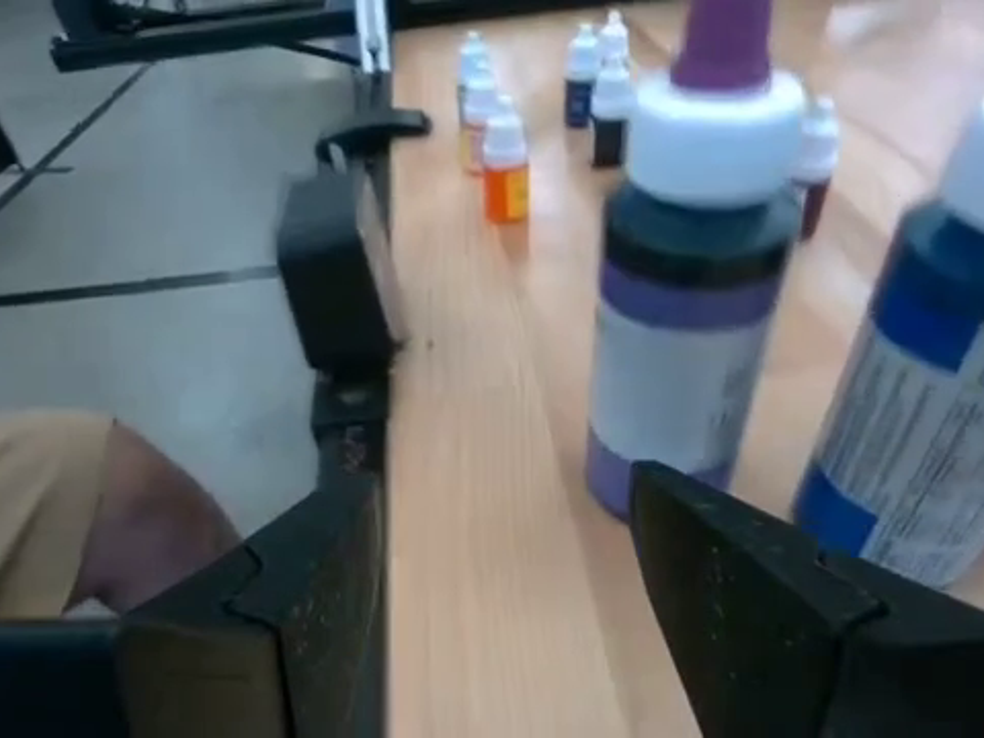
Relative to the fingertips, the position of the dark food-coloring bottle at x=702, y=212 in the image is higher.
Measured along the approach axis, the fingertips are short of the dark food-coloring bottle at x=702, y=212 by 0.018 m.
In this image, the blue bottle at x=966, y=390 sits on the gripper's right.
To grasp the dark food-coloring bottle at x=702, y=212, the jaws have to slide right.
